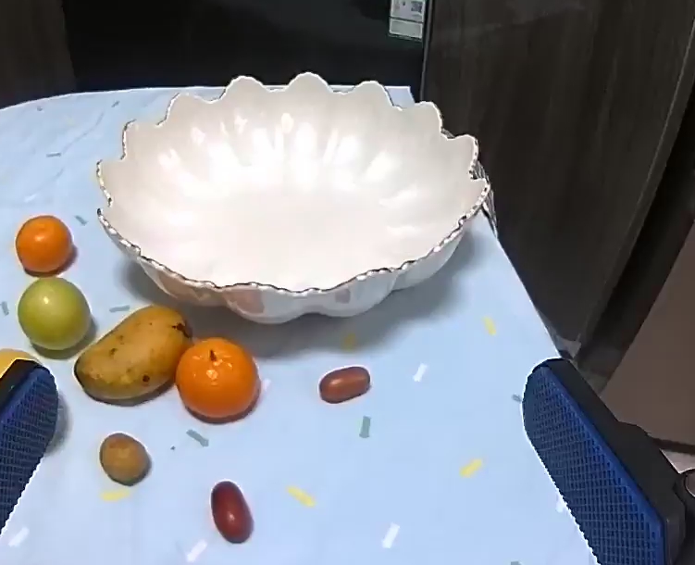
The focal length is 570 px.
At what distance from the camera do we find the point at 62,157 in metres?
0.503

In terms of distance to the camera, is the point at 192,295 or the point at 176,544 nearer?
the point at 176,544

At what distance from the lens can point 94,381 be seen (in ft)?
0.999

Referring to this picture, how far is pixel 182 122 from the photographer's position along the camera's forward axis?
0.468 metres

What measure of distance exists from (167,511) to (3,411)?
0.214 m

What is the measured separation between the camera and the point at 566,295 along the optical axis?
835 millimetres

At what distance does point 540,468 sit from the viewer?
301 mm

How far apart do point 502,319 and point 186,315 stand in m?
0.215

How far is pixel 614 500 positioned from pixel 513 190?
0.708 metres

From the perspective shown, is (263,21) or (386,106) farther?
(263,21)

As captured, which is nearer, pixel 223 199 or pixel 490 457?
pixel 490 457

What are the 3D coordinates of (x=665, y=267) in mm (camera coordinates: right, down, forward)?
(393, -6, 626)

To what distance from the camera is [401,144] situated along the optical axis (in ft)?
1.566

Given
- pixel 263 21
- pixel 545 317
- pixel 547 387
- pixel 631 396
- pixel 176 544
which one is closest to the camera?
pixel 547 387

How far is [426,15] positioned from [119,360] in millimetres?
529

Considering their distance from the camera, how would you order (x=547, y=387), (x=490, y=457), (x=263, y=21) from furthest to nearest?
(x=263, y=21) → (x=490, y=457) → (x=547, y=387)

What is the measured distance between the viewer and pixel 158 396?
326mm

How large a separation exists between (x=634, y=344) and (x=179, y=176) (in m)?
0.607

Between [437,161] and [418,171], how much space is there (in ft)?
0.066

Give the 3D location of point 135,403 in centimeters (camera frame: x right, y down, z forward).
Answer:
(-12.5, 7.6, 32.1)

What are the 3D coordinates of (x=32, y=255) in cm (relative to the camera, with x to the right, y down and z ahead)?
(-23.2, -1.4, 37.6)

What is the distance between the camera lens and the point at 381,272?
12.30 inches

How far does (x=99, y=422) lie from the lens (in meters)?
0.307
